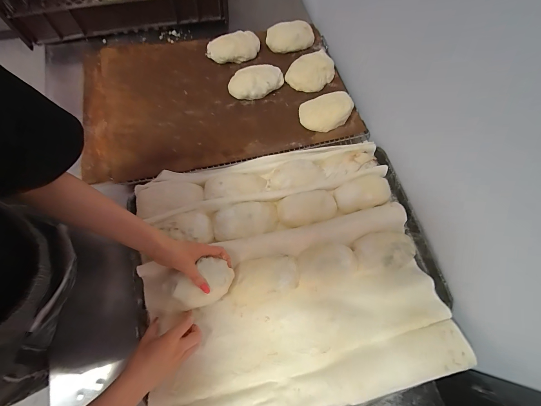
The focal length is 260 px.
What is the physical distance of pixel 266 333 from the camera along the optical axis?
0.482 m

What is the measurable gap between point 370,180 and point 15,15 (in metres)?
0.860

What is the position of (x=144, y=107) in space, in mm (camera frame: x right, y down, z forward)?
(-296, -224, 603)

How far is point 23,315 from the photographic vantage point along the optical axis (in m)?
0.265

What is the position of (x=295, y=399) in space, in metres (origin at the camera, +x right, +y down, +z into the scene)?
(0.041, 0.326, 0.425)

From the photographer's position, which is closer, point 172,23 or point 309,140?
point 309,140

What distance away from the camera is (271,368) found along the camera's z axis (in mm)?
451

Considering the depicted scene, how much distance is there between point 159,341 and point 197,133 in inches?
17.07

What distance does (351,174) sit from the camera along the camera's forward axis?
1.886 feet

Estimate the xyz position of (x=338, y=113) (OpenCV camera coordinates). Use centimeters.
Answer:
(16.1, -21.2, 61.0)

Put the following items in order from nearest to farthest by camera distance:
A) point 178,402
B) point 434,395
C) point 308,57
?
1. point 178,402
2. point 434,395
3. point 308,57

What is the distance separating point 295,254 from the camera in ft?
1.737

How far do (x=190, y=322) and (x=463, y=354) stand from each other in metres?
0.483

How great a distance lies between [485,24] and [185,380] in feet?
2.614

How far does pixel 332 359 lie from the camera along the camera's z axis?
0.453 m

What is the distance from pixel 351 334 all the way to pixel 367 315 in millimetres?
49

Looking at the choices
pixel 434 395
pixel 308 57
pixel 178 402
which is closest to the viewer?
pixel 178 402

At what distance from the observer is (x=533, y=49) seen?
0.485m

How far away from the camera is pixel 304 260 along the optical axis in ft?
1.733

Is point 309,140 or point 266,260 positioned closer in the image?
point 266,260

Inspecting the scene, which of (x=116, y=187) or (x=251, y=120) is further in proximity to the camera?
(x=251, y=120)

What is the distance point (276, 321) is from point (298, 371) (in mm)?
89

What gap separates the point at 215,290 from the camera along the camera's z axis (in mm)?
455
